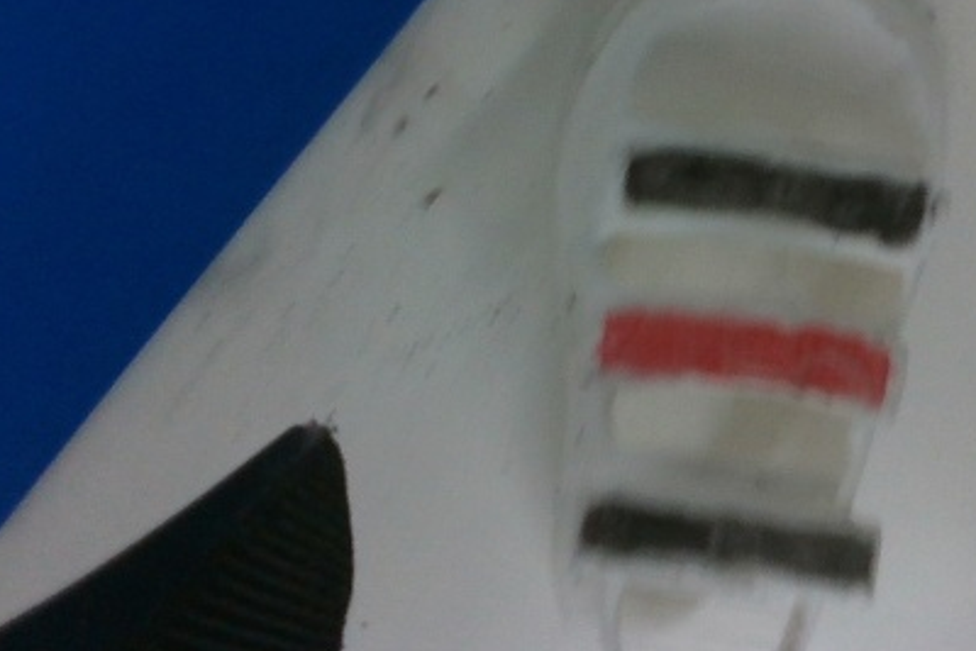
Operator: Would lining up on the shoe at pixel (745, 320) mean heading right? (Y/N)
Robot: Y.
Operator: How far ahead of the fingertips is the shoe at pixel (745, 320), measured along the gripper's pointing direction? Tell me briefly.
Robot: 3.4 cm in the pointing direction.
